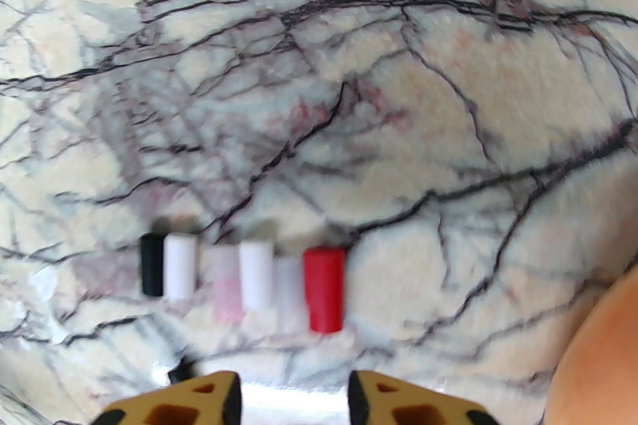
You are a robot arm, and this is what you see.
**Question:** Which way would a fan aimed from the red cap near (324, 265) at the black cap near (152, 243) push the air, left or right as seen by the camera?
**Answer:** left

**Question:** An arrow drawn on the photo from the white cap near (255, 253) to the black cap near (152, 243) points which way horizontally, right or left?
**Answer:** left

